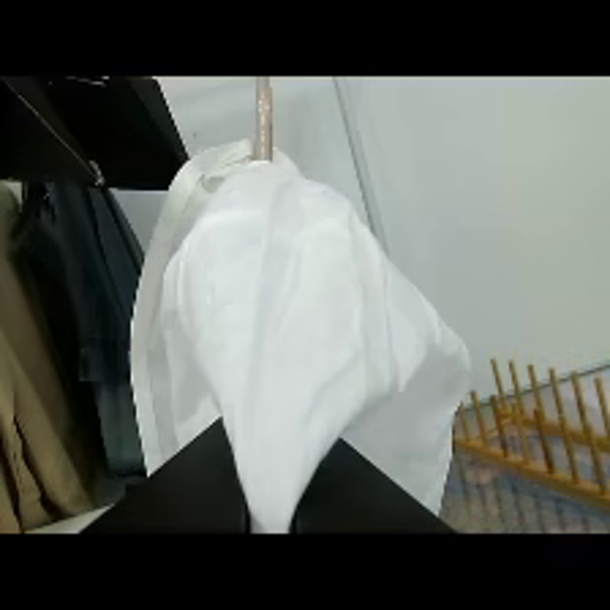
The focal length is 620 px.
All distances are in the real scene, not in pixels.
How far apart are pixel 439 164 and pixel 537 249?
249 millimetres

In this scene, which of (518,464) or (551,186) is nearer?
(518,464)

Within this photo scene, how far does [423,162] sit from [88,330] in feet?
2.32

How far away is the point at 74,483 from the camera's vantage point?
1155mm

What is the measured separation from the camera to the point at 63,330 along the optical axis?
47.64 inches

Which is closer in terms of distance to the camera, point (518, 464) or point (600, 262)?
point (518, 464)

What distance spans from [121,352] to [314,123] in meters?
0.56

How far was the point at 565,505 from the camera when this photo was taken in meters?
0.73

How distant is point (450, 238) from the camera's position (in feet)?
3.91

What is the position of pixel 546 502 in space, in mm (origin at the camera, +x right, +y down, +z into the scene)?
(333, 194, 741)

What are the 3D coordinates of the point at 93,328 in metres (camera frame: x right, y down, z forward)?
(-0.324, -0.020, 1.187)

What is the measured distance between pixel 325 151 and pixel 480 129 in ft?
0.95

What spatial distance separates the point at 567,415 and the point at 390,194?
507mm

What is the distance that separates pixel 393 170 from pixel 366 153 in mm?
60

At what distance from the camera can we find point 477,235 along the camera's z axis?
1.19 meters

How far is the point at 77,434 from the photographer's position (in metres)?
1.22

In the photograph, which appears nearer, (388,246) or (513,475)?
(513,475)

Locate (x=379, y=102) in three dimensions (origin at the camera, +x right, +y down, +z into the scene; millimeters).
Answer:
(213, -438, 1156)

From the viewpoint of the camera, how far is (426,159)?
1.17m

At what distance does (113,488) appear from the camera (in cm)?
119.7

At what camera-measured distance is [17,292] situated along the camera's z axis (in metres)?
1.13
